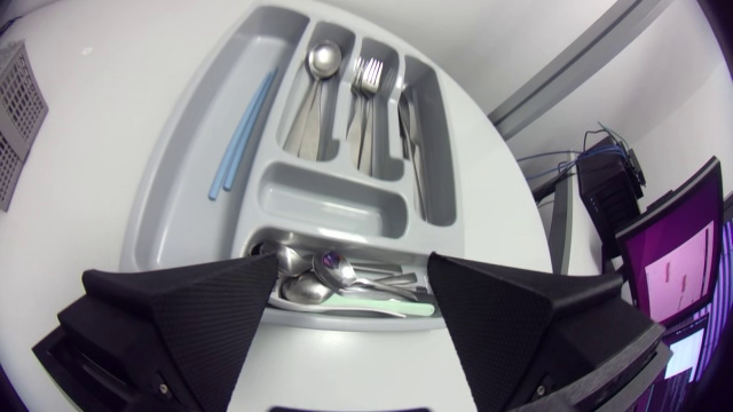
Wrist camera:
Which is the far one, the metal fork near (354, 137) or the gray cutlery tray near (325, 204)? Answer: The metal fork
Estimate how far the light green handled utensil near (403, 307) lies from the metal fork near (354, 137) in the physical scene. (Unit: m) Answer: 0.185 m
